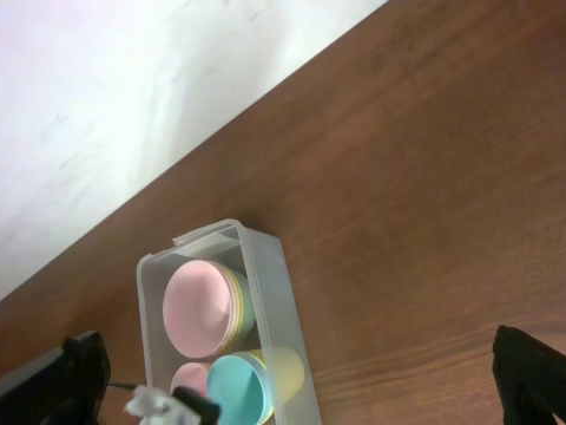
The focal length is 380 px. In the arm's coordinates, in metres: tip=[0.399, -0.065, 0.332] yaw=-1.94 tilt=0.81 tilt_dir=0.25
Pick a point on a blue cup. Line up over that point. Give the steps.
Blue cup: at (238, 385)
Where the gripper would land: (472, 306)
Error right in the image ~ -0.218 m
Error up in the image ~ -0.082 m
Image right, in the arm's axes = (cos(yaw), sin(yaw)) = (cos(-1.94), sin(-1.94)) = (-0.361, -0.933)
Image up, in the arm's axes = (-sin(yaw), cos(yaw)) = (0.933, -0.361)
Move = error right * image right + error up * image up = -0.218 * (-0.361, -0.933) + (-0.082) * (0.933, -0.361) = (0.002, 0.233) m
Goal = tip + move = (0.399, -0.065) + (0.002, 0.233) = (0.401, 0.168) m
Distance to move = sqrt(0.002**2 + 0.233**2) = 0.233 m
Lined up before moving (within 0.02 m)? 0.233 >= 0.02, so no
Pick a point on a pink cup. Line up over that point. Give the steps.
Pink cup: at (198, 318)
Where the gripper would land: (472, 306)
Error right in the image ~ -0.319 m
Error up in the image ~ -0.021 m
Image right, in the arm's axes = (cos(yaw), sin(yaw)) = (cos(-1.94), sin(-1.94)) = (-0.361, -0.933)
Image up, in the arm's axes = (-sin(yaw), cos(yaw)) = (0.933, -0.361)
Move = error right * image right + error up * image up = -0.319 * (-0.361, -0.933) + (-0.021) * (0.933, -0.361) = (0.096, 0.305) m
Goal = tip + move = (0.399, -0.065) + (0.096, 0.305) = (0.495, 0.240) m
Distance to move = sqrt(0.096**2 + 0.305**2) = 0.320 m
Lined up before moving (within 0.02 m)? 0.320 >= 0.02, so no
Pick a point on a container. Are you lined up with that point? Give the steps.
Container: at (222, 242)
Where the gripper would land: (472, 306)
Error right in the image ~ -0.282 m
Error up in the image ~ 0.075 m
Image right, in the arm's axes = (cos(yaw), sin(yaw)) = (cos(-1.94), sin(-1.94)) = (-0.361, -0.933)
Image up, in the arm's axes = (-sin(yaw), cos(yaw)) = (0.933, -0.361)
Move = error right * image right + error up * image up = -0.282 * (-0.361, -0.933) + 0.075 * (0.933, -0.361) = (0.172, 0.236) m
Goal = tip + move = (0.399, -0.065) + (0.172, 0.236) = (0.571, 0.171) m
Distance to move = sqrt(0.172**2 + 0.236**2) = 0.292 m
Lined up (within 0.02 m)? 0.292 >= 0.02, so no
